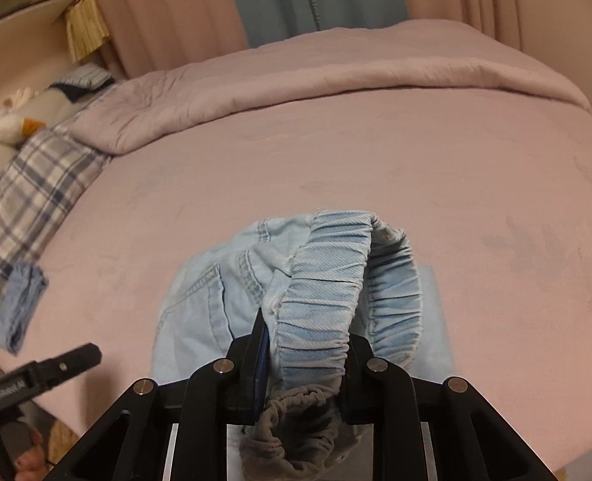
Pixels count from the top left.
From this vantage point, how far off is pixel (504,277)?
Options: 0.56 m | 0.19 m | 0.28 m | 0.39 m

0.19 m

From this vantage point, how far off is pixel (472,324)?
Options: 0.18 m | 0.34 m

0.18 m

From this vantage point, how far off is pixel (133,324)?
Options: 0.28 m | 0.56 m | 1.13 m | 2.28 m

0.28 m

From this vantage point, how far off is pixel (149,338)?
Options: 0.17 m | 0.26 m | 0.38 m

0.26 m

